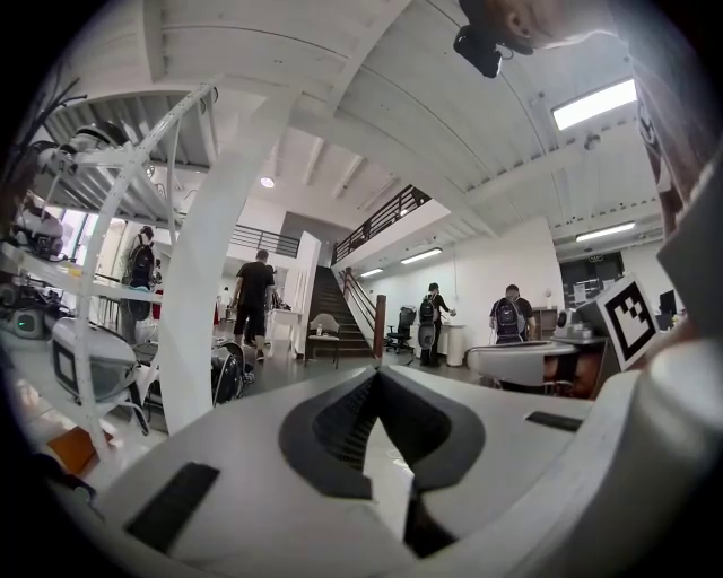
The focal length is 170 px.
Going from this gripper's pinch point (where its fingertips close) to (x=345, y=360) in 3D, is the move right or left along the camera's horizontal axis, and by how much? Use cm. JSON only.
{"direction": "left", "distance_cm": 40.2}

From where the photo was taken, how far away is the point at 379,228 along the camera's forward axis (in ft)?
13.413

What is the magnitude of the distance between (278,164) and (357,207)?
3.404 meters

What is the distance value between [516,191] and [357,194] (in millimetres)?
5413

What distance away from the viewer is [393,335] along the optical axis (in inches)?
143.50

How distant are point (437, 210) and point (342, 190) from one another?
460.6 centimetres

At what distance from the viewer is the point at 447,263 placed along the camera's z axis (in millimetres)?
3373

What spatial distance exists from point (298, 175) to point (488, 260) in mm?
6106

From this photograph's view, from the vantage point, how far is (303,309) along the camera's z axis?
96.64 inches

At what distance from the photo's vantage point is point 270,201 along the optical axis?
5.069 metres

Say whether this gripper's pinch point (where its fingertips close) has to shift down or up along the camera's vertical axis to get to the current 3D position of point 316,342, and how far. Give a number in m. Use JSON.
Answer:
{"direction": "down", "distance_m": 0.836}

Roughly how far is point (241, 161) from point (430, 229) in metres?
2.592

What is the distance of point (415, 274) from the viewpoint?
4.117 metres

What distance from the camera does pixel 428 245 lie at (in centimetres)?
358.6

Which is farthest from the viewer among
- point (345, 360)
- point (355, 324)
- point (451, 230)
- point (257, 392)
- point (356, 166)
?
point (356, 166)

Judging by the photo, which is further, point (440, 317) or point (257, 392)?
point (440, 317)

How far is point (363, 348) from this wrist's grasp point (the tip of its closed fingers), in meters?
3.169

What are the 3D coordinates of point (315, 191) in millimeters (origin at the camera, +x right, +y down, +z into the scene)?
(-2078, -3567, 5818)

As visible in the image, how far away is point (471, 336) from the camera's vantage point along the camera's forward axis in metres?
2.688

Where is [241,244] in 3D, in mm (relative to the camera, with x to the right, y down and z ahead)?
(-4055, -1282, 4518)

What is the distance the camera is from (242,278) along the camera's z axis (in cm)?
207.6

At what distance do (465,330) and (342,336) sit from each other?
227.9cm

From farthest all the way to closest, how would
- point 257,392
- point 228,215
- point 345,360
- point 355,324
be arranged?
1. point 355,324
2. point 345,360
3. point 257,392
4. point 228,215

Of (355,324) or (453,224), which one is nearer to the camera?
(453,224)

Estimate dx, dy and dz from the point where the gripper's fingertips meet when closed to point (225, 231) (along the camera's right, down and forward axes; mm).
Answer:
(-789, -341, 622)

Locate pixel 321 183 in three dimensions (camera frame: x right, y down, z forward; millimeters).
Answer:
(-1775, -3682, 5490)

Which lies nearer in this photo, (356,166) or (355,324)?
(355,324)
